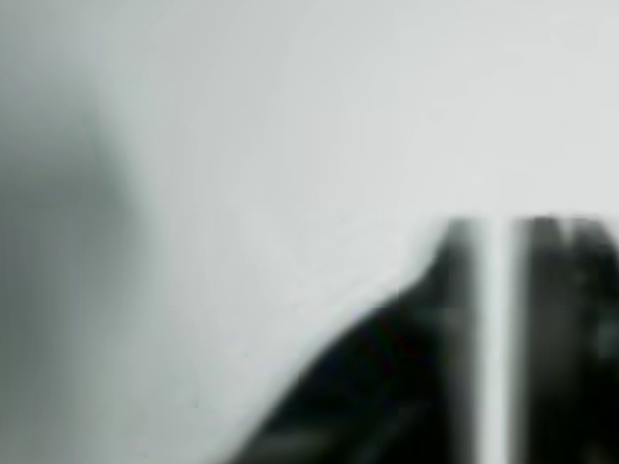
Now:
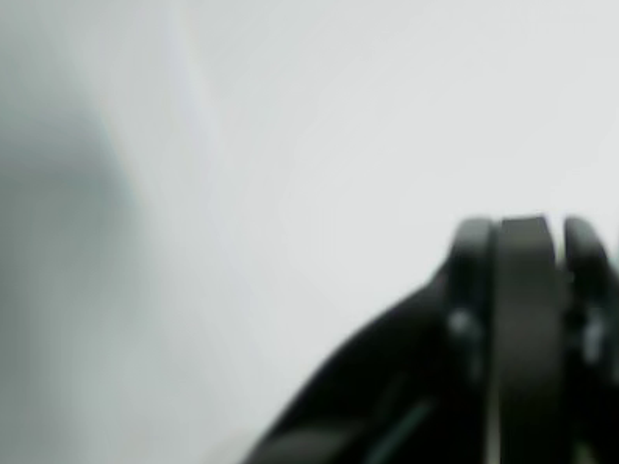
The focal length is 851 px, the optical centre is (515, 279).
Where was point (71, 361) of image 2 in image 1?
[241, 181]
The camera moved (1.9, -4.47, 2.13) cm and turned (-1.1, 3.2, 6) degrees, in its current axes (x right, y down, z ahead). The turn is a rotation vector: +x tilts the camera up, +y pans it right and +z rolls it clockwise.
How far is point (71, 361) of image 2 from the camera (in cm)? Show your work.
Match in image 1: (241, 181)
Lens distortion: small
Without the rotation = (241, 181) rotated by (1.1, -3.2, -6) degrees = (177, 195)
Parallax in y = 195 - 361 = -166 px
Pixels from centre = 195 - 279 = -84 px
Depth = (focal length * move down - pixels from centre * move ahead) / parallax = (851 * (-4.47) - (-84) * 2.13) / (-166) = (-3803.97 - (-178.92)) / (-166) = -3625.05 / (-166) = 21.8 cm
